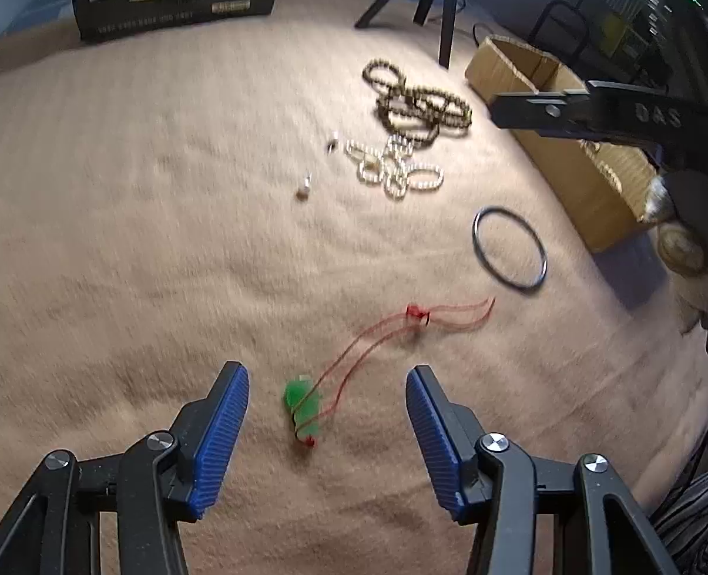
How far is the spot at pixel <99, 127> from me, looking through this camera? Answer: 0.204m
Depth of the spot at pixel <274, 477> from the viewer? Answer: 0.150m
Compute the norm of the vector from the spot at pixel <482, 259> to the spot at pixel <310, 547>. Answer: 0.205m
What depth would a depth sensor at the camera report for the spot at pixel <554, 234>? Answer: 0.278m
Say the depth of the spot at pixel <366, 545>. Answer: 0.146m
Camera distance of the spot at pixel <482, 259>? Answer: 0.240m
